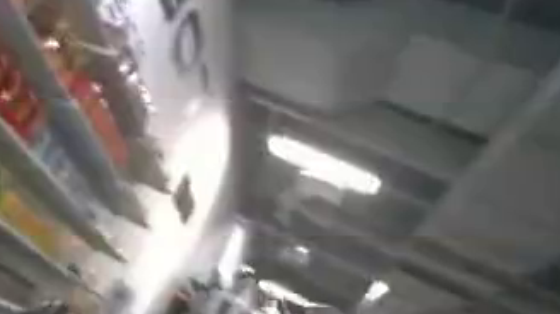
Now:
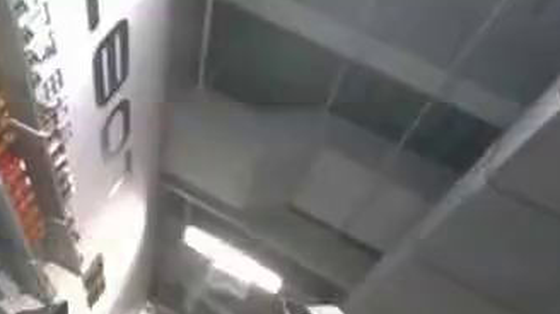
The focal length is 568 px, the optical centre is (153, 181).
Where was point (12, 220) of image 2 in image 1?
[94, 144]
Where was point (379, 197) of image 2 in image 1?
[480, 78]
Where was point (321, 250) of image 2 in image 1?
[418, 143]
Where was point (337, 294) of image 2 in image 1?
[440, 186]
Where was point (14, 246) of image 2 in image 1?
[100, 169]
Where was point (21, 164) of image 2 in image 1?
[95, 86]
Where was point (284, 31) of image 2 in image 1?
out of view
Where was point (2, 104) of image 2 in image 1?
[67, 27]
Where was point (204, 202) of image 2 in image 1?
[288, 109]
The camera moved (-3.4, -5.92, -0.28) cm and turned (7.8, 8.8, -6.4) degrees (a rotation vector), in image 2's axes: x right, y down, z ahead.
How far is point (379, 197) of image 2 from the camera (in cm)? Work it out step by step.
In image 1: (480, 78)
Lens distortion: small
Corrected for the turn = (480, 78) rotated by (-7.8, -8.8, 6.4) degrees = (374, 190)
Parallax in y = 190 - 197 = -7 px, too small to triangulate
Estimated depth ≈ 491.6 cm
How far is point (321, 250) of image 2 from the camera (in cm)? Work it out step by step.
In image 1: (418, 143)
Lens distortion: small
Corrected for the turn = (418, 143) rotated by (-7.8, -8.8, 6.4) degrees = (317, 244)
Parallax in y = 244 - 250 = -6 px, too small to triangulate
Estimated depth ≈ 600.2 cm
